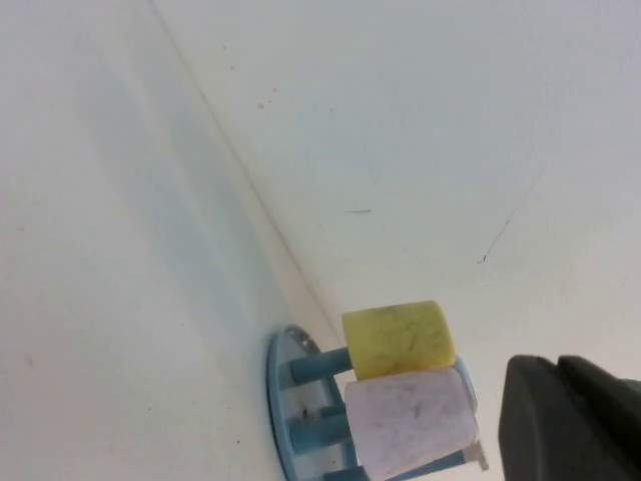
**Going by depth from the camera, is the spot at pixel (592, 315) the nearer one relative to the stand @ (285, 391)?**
No.

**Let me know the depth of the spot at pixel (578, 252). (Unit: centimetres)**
~63.5cm.

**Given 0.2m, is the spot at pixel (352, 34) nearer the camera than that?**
No.

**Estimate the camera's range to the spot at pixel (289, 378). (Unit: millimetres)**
~503mm.

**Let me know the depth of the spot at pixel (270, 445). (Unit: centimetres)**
~43.7cm.

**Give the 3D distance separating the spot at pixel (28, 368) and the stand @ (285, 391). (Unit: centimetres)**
~25.8cm.

